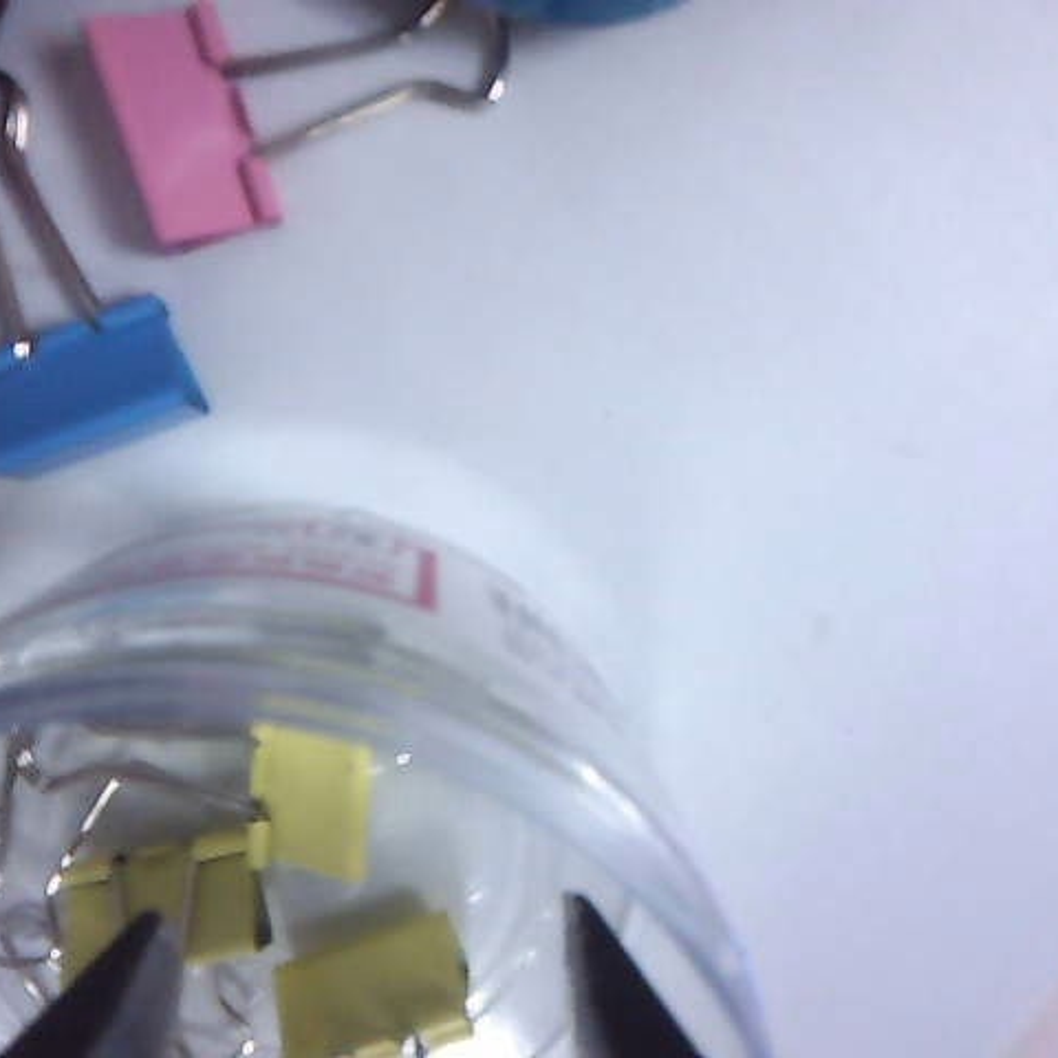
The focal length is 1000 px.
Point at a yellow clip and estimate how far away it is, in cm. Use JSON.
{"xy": [375, 986], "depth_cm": 13.5}
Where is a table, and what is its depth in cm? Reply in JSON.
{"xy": [845, 444], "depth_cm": 12.8}
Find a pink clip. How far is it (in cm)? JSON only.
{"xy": [195, 126], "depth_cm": 11.4}
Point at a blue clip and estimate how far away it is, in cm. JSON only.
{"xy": [87, 386], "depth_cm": 11.9}
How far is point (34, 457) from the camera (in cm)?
11.8
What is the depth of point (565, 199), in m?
0.121
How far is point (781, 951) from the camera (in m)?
0.144
